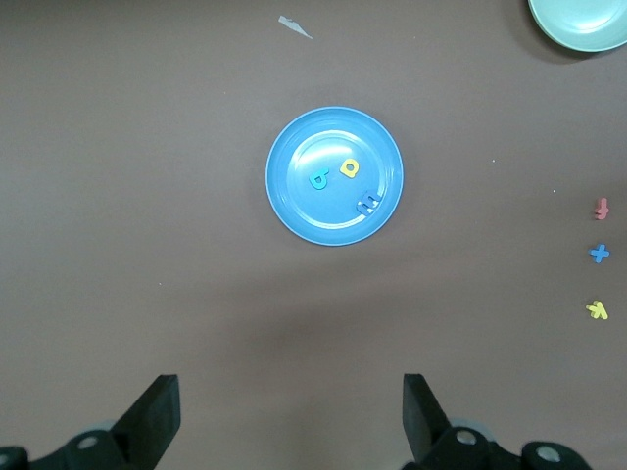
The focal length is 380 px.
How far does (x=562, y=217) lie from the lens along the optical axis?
587mm

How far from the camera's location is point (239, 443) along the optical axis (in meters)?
0.62

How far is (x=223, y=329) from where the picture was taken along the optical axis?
0.59 meters

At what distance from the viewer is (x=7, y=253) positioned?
0.57 metres

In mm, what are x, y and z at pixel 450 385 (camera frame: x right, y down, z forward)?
(219, 239, 618)

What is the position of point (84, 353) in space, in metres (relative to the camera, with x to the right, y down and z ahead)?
(-0.366, 0.181, 0.594)

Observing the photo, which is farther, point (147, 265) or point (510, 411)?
point (510, 411)

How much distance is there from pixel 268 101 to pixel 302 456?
57.1 centimetres

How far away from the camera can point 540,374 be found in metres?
0.62

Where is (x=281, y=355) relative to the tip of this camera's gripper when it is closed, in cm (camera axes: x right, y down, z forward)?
(-4.5, 12.3, 43.9)

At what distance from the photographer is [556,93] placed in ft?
1.84

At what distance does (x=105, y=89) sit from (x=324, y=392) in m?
0.57

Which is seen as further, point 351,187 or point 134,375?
point 134,375

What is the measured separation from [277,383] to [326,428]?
11.3 cm

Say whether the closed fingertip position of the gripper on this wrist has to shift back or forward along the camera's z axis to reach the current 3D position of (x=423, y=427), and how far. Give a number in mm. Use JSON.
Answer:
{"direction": "back", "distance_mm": 45}

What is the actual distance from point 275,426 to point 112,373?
27.6cm

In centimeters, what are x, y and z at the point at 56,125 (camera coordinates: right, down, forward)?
(-37.9, -16.5, 54.7)

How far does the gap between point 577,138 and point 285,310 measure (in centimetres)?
51.8

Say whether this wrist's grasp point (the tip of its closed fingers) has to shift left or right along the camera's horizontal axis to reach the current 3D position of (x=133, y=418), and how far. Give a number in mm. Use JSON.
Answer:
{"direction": "left", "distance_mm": 46}

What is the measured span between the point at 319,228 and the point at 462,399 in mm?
370

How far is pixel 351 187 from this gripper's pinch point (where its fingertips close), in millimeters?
428

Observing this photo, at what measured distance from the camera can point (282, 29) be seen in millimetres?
539

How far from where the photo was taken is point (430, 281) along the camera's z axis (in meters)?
0.59

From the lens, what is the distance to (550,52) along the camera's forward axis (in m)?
0.55

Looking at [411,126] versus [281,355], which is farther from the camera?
[281,355]
